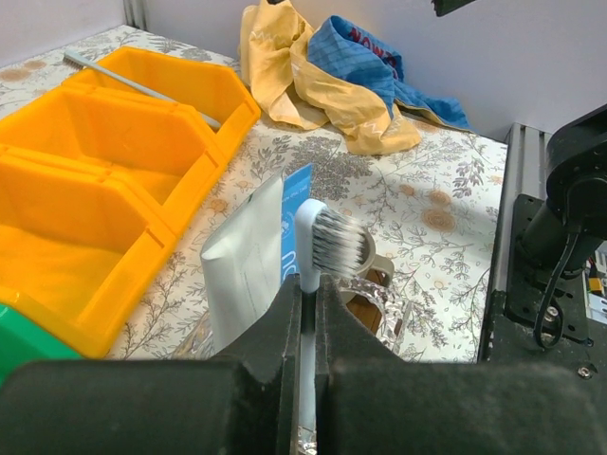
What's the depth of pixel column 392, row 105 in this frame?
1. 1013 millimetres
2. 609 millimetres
2. 609 millimetres
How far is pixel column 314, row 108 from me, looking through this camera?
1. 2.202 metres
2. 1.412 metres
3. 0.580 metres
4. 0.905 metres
3. 0.580 metres
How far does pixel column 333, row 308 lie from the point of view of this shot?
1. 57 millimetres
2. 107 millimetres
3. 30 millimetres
2. 107 millimetres
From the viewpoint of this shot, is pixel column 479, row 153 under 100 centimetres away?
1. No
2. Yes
2. Yes
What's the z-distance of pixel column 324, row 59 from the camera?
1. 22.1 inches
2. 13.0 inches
1. 22.1 inches
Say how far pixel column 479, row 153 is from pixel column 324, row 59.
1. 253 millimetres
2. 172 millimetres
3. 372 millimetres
1. 253 millimetres
